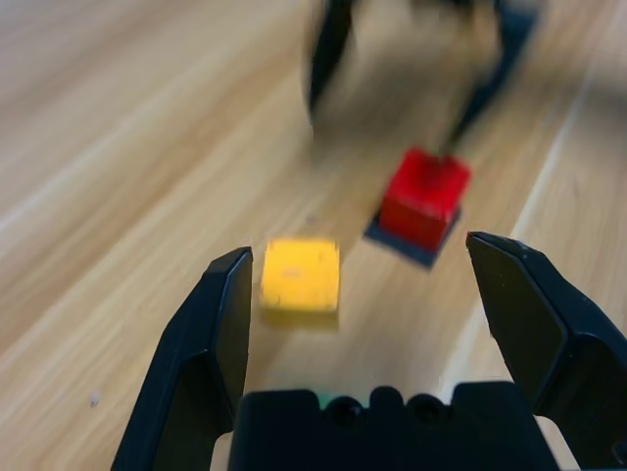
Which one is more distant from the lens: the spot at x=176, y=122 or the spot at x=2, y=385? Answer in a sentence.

Of the spot at x=176, y=122 and the spot at x=2, y=385, the one farther from the camera is the spot at x=176, y=122.

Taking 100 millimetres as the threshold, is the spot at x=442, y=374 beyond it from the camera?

Yes

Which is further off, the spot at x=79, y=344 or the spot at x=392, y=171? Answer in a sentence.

Between the spot at x=79, y=344 and the spot at x=392, y=171, the object deeper in the scene is the spot at x=392, y=171.

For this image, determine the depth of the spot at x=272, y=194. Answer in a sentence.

The camera sees the spot at x=272, y=194 at a depth of 280 millimetres.

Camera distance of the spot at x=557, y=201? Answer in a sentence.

In this image, the depth of the spot at x=557, y=201 is roughly 260 millimetres.

